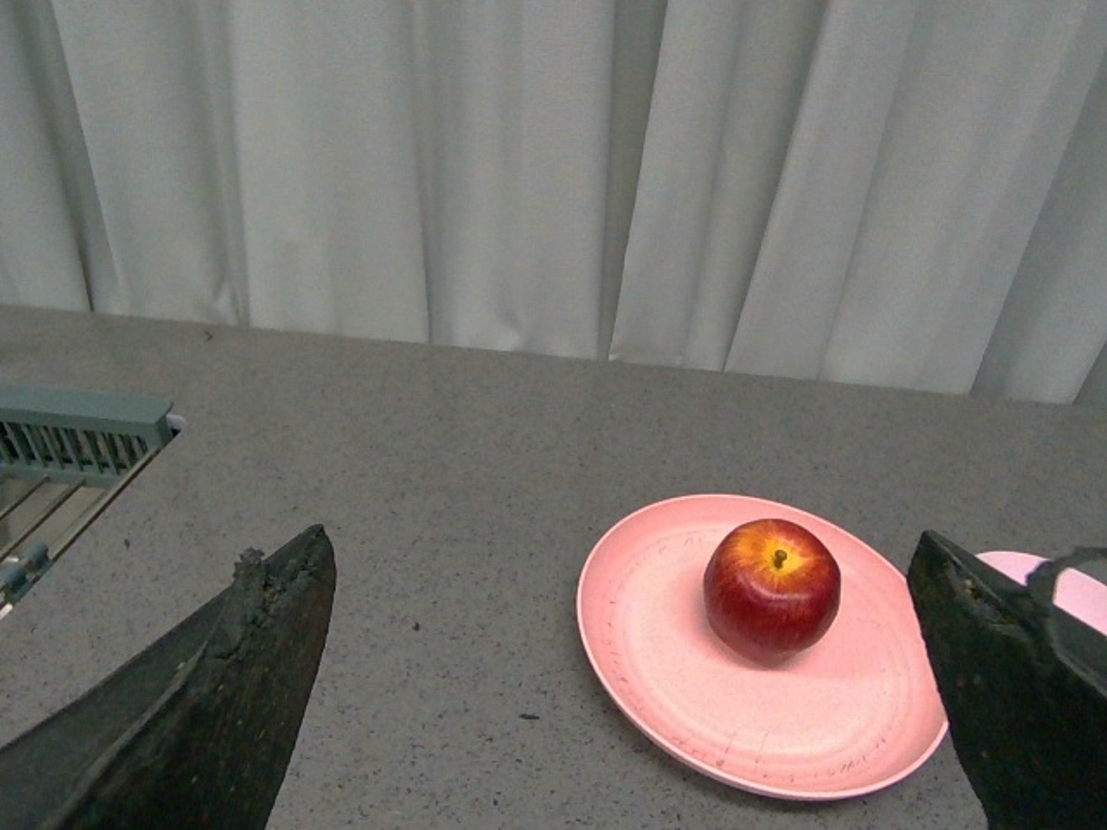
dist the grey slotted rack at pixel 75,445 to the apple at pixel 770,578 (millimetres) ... 632
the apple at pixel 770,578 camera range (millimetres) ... 392
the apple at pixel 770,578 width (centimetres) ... 7.6
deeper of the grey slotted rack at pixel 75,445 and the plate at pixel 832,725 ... grey slotted rack
